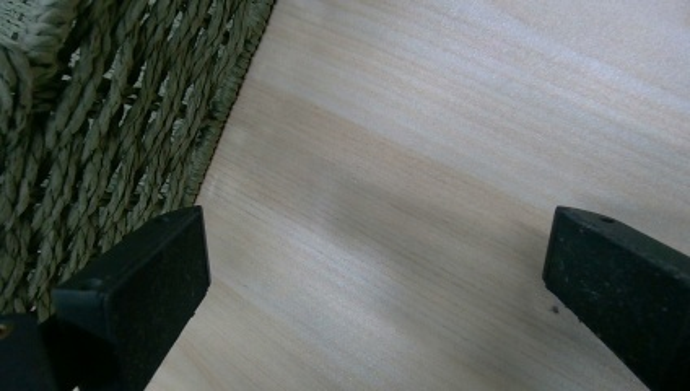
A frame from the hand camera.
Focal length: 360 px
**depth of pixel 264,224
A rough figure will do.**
Around 145 mm.

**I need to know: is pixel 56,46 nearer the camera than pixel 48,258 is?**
yep

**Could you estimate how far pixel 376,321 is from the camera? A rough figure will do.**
Estimated at 131 mm.

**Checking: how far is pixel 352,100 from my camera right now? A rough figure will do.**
That's 131 mm.

